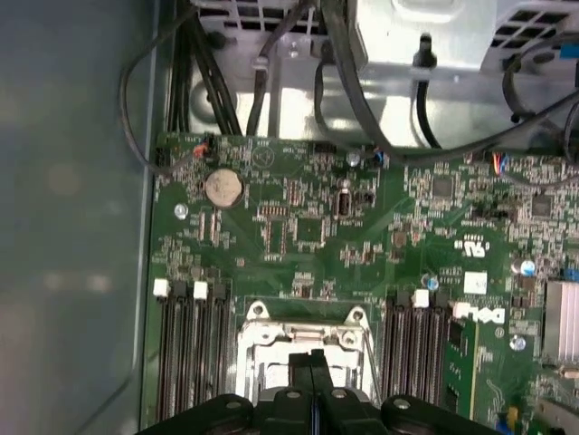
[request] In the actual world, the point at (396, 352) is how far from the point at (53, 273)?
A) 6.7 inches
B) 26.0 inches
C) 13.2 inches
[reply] A)
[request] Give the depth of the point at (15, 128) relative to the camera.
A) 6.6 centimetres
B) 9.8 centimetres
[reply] B)
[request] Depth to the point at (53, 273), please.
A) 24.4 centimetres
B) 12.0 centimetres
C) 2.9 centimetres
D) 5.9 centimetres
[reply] B)
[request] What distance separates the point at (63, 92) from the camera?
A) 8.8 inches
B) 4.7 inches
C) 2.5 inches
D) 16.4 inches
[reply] B)
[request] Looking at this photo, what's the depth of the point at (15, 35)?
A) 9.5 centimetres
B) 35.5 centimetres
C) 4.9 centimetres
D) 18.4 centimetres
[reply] A)
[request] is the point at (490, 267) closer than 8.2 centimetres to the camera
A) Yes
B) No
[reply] B)
